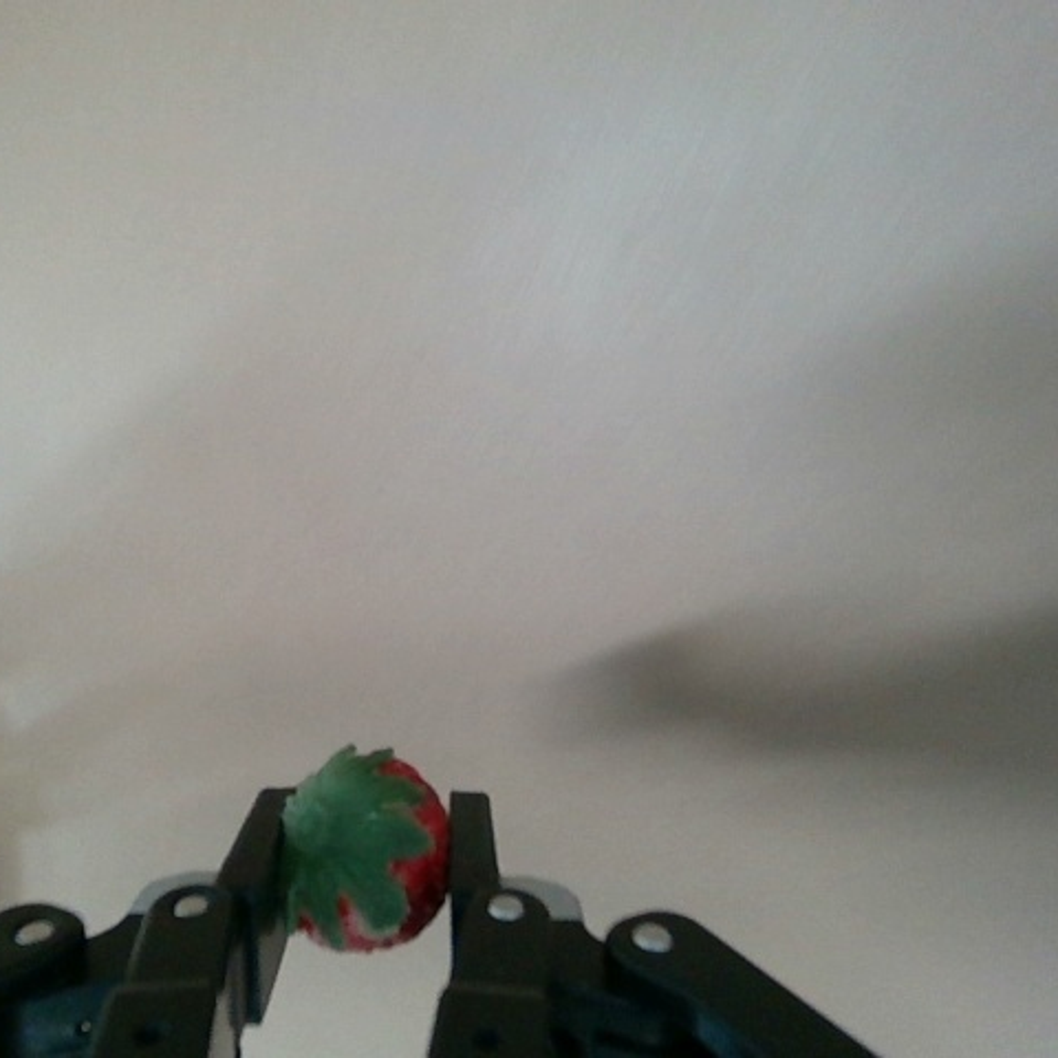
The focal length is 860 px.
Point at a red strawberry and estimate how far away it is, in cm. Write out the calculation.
Location: (366, 825)
Endpoints: (365, 754), (365, 951)
Apparent size = 951 − 754 = 197 px
Actual size ≈ 3.1 cm
Distance from the camera = focal length × actual size / apparent size = 860 × 3.1 / 197 = 13.5 cm
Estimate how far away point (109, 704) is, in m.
0.322
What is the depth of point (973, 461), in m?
0.160
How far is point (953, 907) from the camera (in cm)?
18.5
